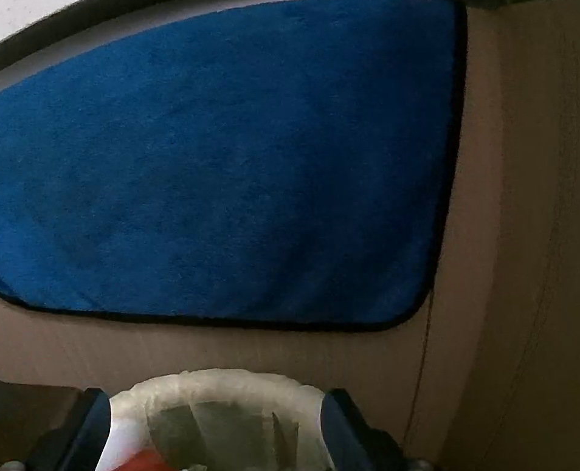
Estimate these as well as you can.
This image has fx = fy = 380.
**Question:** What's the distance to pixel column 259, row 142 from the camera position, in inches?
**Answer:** 8.3 in.

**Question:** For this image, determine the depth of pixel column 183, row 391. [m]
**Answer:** 0.264 m.

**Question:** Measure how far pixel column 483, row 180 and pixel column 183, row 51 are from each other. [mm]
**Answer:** 199 mm.

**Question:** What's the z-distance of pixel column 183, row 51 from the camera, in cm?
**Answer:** 19.1 cm.

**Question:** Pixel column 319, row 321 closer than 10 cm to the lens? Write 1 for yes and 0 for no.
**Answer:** 0

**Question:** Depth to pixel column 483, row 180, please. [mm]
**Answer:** 224 mm.

